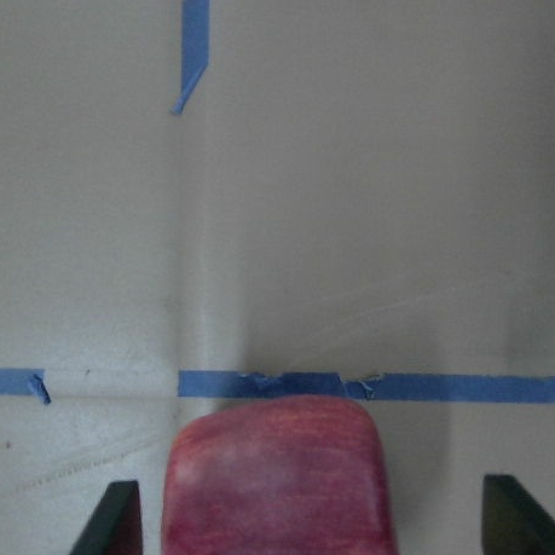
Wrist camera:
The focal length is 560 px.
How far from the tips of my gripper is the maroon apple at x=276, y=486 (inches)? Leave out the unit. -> 0.5
